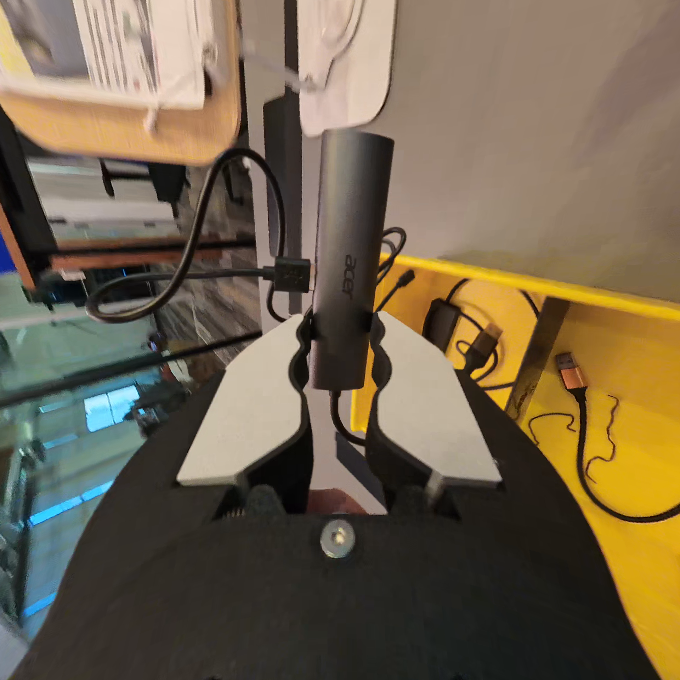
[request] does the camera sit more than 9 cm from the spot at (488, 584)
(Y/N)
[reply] N
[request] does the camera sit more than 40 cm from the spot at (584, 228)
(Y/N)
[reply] N
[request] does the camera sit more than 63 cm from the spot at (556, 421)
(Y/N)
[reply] N
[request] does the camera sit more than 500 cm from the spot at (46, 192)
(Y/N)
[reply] N
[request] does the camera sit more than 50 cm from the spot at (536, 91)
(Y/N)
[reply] N
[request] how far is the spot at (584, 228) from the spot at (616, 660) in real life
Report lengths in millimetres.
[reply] 268 mm
